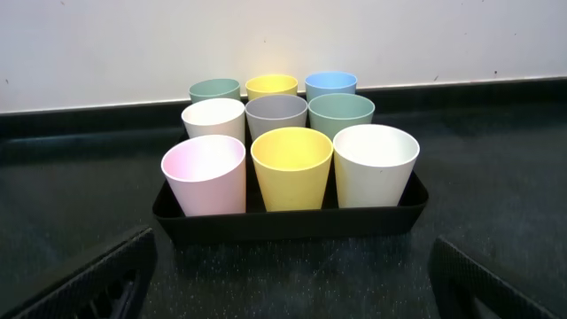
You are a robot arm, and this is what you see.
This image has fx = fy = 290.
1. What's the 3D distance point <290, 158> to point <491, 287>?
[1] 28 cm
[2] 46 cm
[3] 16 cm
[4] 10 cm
1
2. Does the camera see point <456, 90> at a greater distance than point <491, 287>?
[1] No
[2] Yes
2
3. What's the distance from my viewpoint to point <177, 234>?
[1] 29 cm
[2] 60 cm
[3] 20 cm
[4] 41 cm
1
